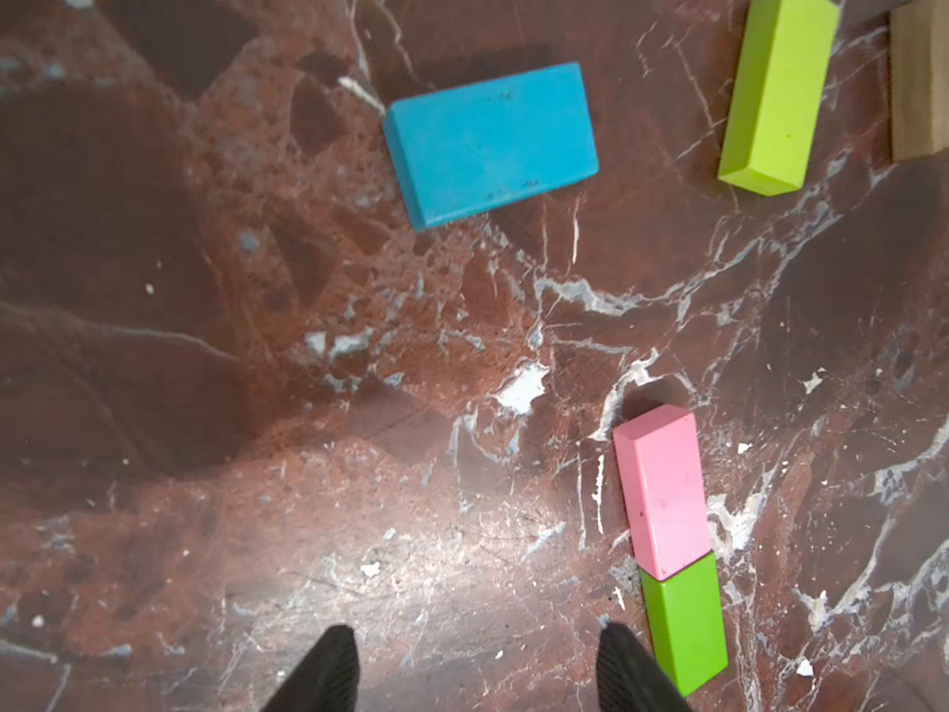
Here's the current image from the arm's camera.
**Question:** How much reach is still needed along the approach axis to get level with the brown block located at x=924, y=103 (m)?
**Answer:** Around 0.165 meters to go.

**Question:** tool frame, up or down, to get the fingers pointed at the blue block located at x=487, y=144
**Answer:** In the end effector's frame, the vertical direction toward the blue block located at x=487, y=144 is up.

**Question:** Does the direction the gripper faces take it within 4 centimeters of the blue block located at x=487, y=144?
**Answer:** no

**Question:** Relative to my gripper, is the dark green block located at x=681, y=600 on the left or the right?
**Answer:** It's right for the dark green block located at x=681, y=600.

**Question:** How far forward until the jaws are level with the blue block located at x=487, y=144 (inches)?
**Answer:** About 3.2 inches along the axis.

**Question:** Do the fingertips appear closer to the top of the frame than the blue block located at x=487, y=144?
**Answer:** No.

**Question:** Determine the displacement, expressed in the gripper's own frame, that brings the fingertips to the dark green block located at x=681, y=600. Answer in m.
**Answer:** The fingertips will meet the dark green block located at x=681, y=600 after a gripper-frame move of 0.086 meters to the right, 0.069 meters down and 0.069 meters forward.

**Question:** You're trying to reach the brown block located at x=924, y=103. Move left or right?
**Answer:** Confirmed: right.

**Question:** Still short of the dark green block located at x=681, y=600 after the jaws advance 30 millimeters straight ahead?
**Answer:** yes

